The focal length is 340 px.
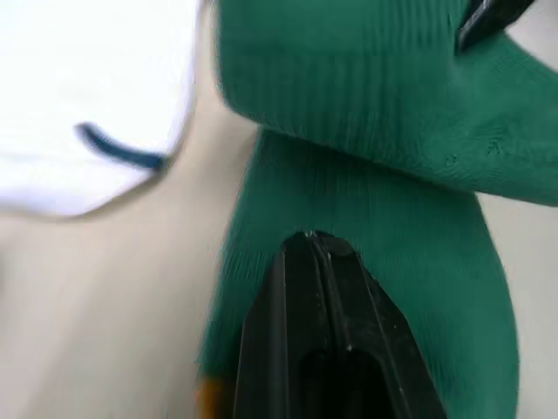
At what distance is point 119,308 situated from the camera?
0.348ft

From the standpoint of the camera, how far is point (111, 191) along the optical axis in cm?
12.7

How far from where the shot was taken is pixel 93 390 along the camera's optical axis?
94 millimetres

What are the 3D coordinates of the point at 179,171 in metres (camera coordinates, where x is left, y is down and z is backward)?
(0.039, -0.015, -0.134)

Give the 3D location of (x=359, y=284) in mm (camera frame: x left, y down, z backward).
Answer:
(-16, 15, -66)

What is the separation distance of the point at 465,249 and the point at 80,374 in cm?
11.8

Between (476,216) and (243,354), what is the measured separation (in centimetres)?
8.5

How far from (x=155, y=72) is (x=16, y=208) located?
0.084 m

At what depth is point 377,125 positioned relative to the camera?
0.082m

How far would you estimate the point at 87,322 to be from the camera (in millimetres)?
104

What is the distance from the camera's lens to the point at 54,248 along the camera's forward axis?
0.379ft

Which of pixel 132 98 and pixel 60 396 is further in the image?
pixel 132 98

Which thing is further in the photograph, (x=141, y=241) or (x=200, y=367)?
(x=141, y=241)

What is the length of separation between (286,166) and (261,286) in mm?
46

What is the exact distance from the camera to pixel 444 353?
0.083m

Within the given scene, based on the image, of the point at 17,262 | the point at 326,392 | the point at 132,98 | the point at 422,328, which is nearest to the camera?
the point at 326,392

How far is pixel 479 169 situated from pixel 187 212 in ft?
0.310

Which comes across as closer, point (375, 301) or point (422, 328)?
point (375, 301)

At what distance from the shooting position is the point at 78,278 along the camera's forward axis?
111 millimetres

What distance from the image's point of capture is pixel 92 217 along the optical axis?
122 mm

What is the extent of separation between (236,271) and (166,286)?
0.108 feet

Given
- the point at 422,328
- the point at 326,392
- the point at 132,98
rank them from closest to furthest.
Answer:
the point at 326,392
the point at 422,328
the point at 132,98

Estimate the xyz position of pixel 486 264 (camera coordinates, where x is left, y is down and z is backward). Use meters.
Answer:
(-0.063, 0.017, -0.104)
